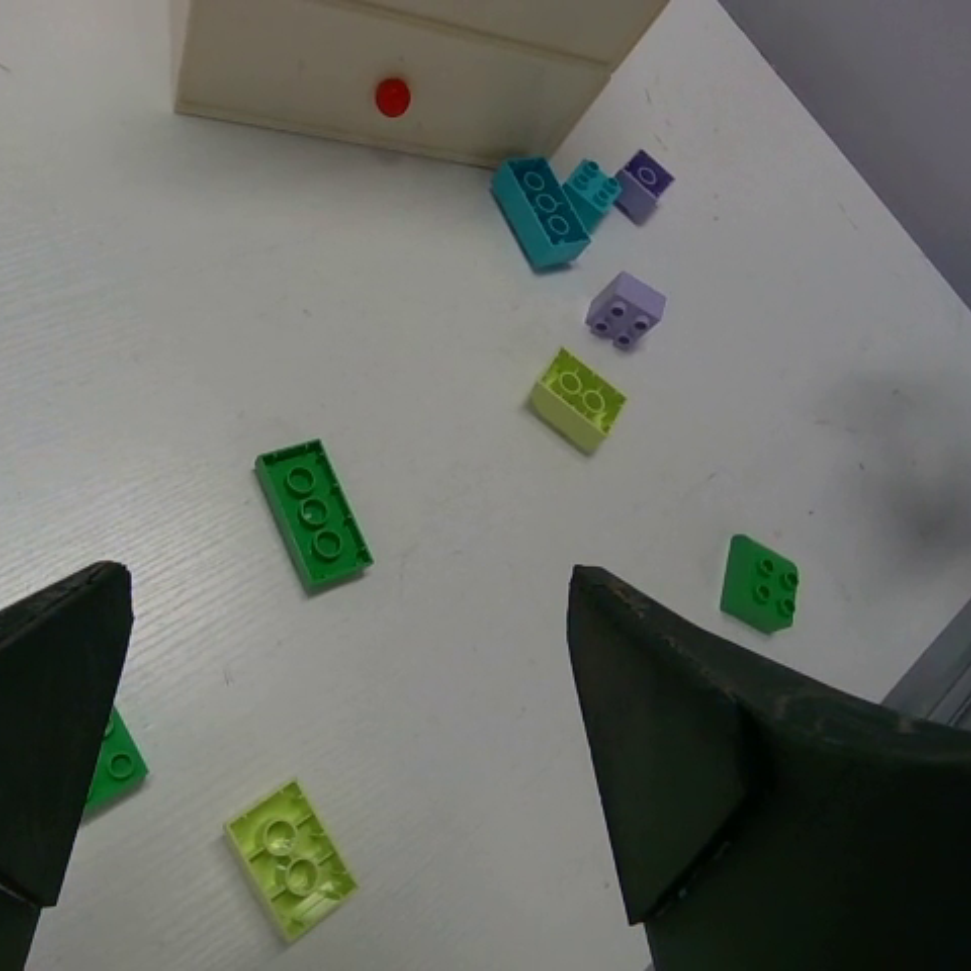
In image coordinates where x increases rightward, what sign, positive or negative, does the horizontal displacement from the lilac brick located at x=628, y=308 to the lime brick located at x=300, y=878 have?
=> Negative.
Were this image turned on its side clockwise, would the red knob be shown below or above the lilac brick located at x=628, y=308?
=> Above.
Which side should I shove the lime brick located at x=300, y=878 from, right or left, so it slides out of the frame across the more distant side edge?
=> Left.
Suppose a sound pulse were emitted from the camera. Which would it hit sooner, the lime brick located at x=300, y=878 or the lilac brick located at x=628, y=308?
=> The lime brick.
